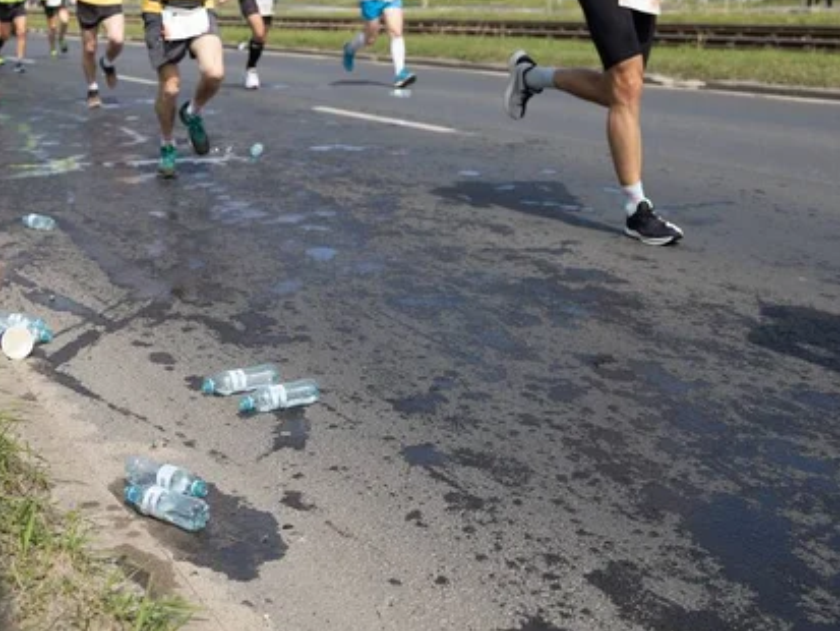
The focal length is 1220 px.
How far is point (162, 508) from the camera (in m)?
2.947
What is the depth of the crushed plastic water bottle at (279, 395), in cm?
376.6
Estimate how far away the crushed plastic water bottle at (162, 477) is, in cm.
314.1
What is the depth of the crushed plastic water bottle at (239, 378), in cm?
391.0
